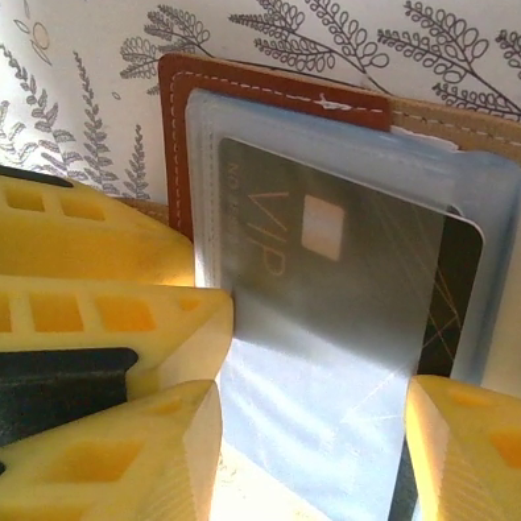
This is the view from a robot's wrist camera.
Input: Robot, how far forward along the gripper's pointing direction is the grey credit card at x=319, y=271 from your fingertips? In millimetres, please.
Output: 16
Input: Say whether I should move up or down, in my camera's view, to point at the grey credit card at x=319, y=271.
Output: up
